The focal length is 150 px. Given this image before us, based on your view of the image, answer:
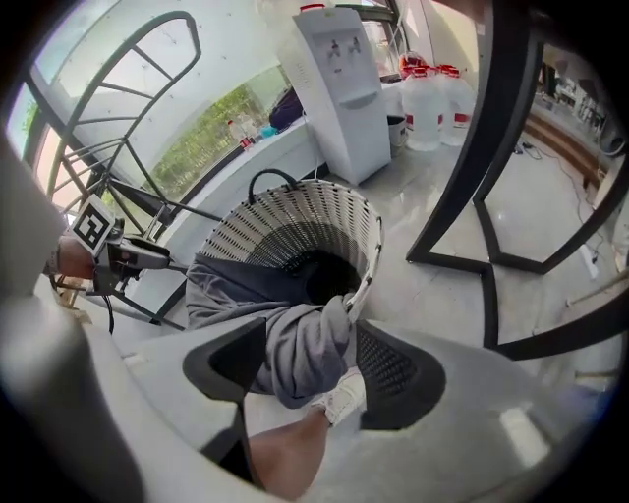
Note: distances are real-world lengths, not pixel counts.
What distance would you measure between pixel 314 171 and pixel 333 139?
0.290 m

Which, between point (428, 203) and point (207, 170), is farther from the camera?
point (207, 170)

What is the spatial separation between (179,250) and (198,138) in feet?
2.477

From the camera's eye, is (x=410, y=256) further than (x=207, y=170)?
No

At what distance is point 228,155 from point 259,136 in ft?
0.812

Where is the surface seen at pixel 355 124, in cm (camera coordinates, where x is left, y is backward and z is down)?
(-20.0, -52.4, -54.0)

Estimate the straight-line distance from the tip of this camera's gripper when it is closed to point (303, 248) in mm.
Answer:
435

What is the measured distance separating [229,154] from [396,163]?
106.4 centimetres

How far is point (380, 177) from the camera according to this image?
2.459 ft

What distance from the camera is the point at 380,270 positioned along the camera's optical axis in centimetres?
52.2

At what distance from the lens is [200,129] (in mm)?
685

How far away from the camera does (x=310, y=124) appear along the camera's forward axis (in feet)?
2.214

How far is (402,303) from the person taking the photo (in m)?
0.436

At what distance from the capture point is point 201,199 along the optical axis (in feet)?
2.322

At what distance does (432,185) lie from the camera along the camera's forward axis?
0.591m

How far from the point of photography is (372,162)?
708mm

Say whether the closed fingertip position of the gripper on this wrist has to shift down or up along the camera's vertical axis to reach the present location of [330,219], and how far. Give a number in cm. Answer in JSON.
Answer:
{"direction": "up", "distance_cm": 12.5}

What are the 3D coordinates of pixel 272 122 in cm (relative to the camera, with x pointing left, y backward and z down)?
(22.1, -73.2, -76.4)

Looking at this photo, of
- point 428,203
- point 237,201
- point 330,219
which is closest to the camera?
point 330,219

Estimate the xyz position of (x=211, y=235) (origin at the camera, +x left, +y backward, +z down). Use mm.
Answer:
(276, -379, -36)

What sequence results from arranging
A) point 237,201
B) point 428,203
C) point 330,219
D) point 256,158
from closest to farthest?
point 330,219
point 428,203
point 256,158
point 237,201

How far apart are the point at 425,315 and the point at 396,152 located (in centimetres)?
91.9

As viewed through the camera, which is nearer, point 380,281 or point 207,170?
point 380,281

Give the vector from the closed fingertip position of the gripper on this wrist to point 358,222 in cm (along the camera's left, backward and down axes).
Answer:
(-10.4, -17.8, -10.4)

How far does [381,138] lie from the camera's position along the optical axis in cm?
61.7

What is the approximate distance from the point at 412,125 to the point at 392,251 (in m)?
0.805

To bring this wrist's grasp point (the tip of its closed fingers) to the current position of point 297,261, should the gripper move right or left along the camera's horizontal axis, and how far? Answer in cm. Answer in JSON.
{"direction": "left", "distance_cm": 4.1}
